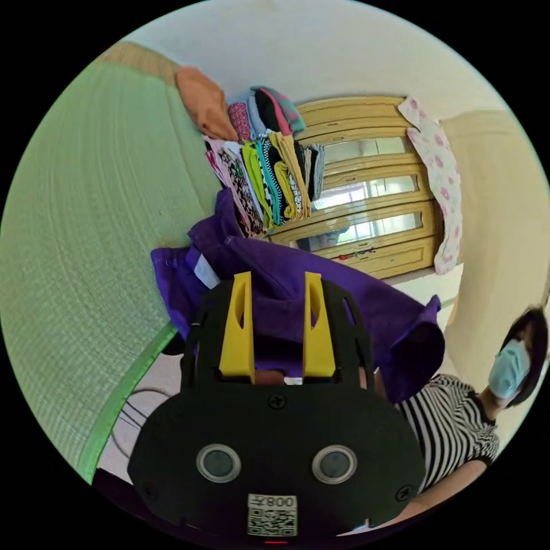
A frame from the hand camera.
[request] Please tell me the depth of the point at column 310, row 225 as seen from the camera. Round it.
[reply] 163 cm
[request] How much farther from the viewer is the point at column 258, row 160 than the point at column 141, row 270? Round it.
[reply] 36 cm
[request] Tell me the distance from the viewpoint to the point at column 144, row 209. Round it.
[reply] 24 cm
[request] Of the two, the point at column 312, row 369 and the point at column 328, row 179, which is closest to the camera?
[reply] the point at column 312, row 369
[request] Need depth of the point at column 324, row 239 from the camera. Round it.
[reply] 167 cm
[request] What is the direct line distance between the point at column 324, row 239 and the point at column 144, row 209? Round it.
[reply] 166 cm
